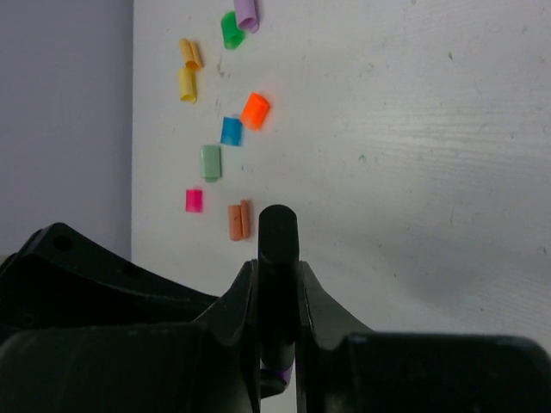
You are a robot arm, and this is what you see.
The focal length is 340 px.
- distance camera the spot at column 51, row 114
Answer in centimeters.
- about 57.6 cm
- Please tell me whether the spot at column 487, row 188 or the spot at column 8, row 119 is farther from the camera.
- the spot at column 8, row 119
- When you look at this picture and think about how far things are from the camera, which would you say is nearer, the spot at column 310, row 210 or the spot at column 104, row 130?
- the spot at column 310, row 210
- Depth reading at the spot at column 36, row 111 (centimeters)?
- about 56.2 cm
